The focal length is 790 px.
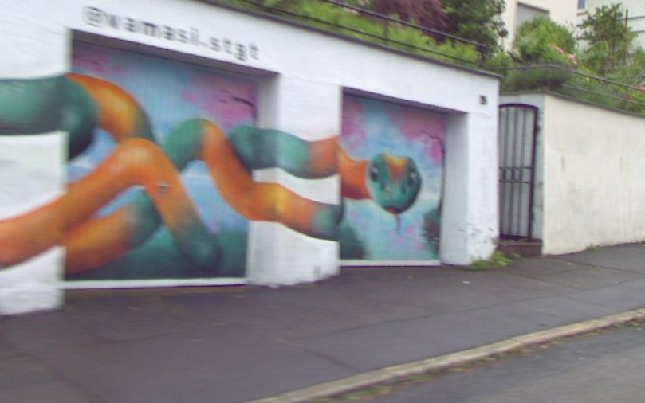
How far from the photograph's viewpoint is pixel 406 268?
9558mm

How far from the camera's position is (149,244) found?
24.9ft

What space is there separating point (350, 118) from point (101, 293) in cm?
375

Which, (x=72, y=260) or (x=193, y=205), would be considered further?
(x=193, y=205)

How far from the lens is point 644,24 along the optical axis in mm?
31797

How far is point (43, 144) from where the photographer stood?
6389 millimetres

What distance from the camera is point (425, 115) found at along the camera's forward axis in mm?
10325

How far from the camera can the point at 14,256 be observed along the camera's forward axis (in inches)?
243

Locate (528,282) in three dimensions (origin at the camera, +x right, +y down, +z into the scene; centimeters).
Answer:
(237, 89, 926)

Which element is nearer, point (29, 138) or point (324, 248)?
point (29, 138)

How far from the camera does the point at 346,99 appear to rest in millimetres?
9279

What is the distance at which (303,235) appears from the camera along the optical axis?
27.5 ft

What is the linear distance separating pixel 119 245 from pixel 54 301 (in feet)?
3.48

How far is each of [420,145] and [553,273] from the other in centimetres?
225

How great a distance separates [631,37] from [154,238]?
83.0 feet

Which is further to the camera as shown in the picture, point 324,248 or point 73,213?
point 324,248

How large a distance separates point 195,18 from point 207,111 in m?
0.94

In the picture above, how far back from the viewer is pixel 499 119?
41.0 feet

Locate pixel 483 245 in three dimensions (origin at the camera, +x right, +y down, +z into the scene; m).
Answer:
(2.11, 0.55, 10.55)

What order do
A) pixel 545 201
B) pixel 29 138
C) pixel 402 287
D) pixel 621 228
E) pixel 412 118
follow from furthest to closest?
pixel 621 228 > pixel 545 201 > pixel 412 118 > pixel 402 287 > pixel 29 138

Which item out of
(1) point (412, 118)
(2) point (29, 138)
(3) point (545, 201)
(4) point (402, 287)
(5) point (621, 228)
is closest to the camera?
(2) point (29, 138)

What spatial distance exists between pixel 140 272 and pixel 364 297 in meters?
2.16

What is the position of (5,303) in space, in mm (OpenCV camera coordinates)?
(-2467, 766, 6099)
